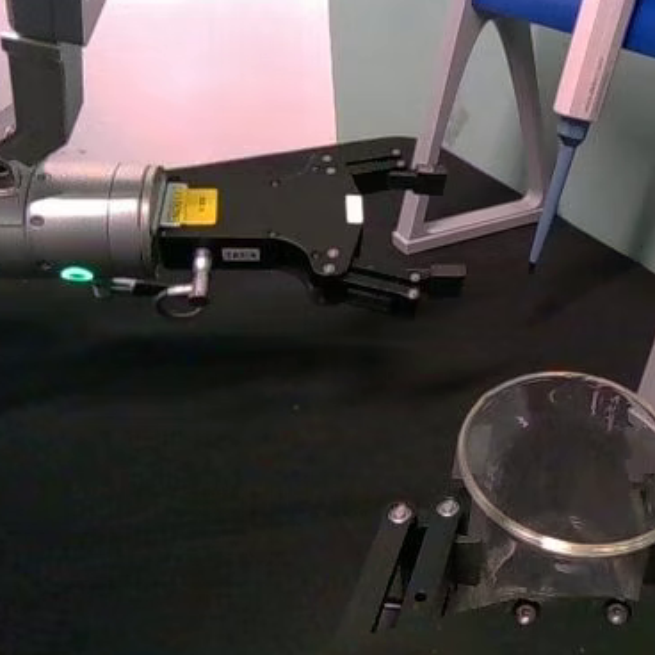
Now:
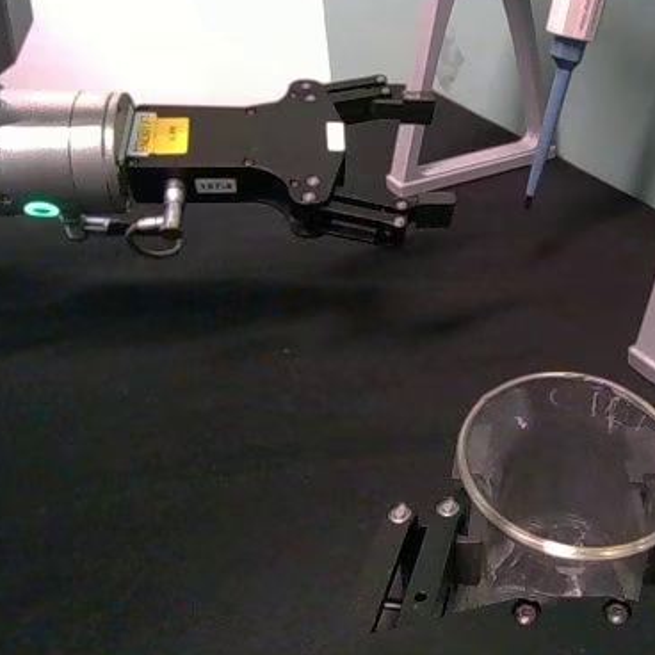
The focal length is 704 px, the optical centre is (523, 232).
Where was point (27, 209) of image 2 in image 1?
[64, 274]
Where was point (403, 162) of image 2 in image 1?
[409, 219]
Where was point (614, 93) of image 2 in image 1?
[614, 159]
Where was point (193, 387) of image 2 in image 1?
[206, 442]
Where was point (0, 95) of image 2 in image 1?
[45, 168]
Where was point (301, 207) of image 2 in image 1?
[321, 277]
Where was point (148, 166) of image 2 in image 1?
[179, 236]
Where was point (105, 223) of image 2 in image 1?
[131, 284]
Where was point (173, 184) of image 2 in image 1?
[201, 253]
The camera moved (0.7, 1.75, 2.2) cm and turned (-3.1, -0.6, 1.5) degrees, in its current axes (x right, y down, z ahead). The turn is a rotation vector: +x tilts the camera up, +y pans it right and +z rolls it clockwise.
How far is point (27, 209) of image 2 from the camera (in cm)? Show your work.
Match in image 1: (64, 274)
Lens distortion: too large to triangulate
Estimated depth ≈ 30.6 cm
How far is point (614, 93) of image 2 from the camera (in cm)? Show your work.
Match in image 1: (614, 159)
Lens distortion: small
With the camera's turn undone = (614, 159) rotated by (3.1, 0.6, -1.5) degrees = (620, 118)
Shift in y = 118 - 93 = 25 px
Pixels from centre = 118 - 232 = -114 px
Depth = (focal length · move down - pixels from centre · move ahead) / shift = (704 · 1.75 - (-114) · 2.2) / 25 = (1232 - (-250.8)) / 25 = 1482.8 / 25 = 59.3 cm
